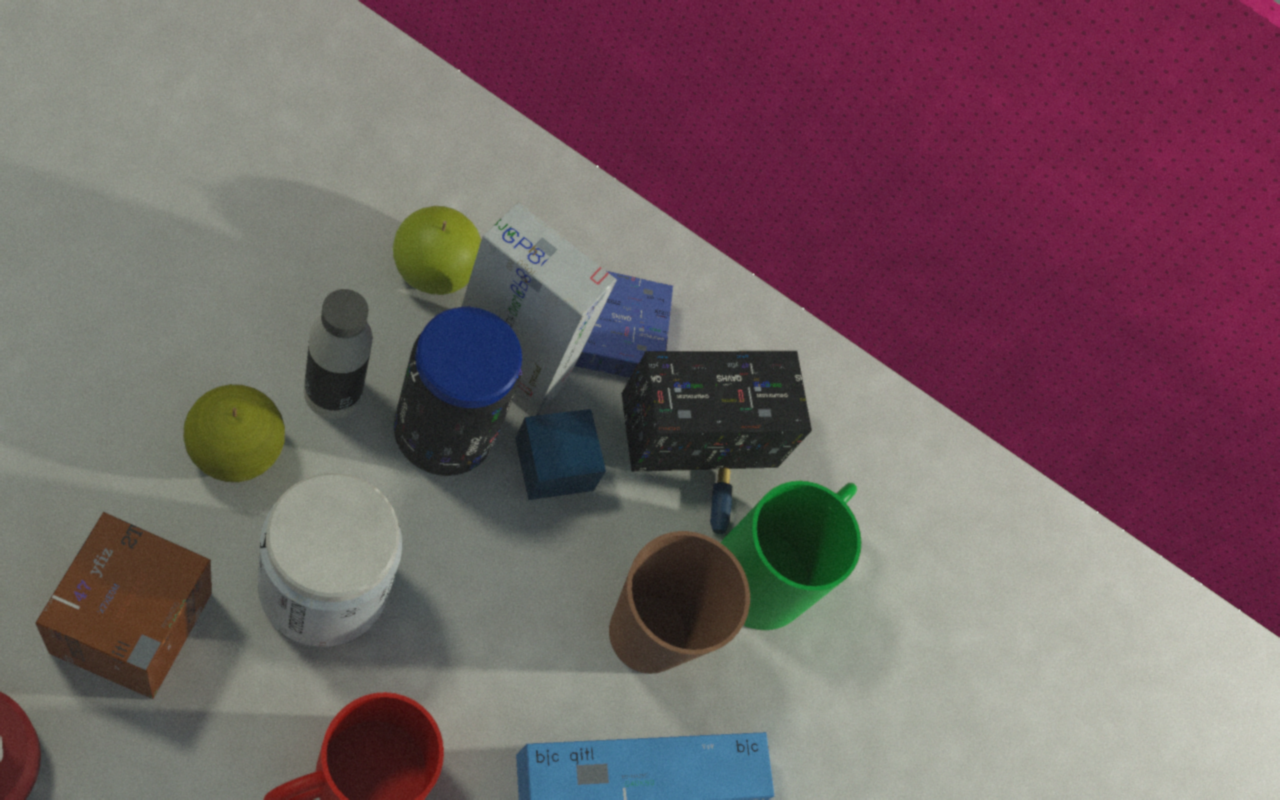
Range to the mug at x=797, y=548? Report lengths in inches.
About 43.0 inches from the camera.
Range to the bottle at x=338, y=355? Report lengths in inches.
About 37.9 inches from the camera.
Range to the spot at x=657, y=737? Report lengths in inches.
About 38.3 inches from the camera.
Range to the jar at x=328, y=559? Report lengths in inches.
About 35.0 inches from the camera.
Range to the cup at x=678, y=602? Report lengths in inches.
About 41.1 inches from the camera.
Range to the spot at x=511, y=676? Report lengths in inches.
About 39.6 inches from the camera.
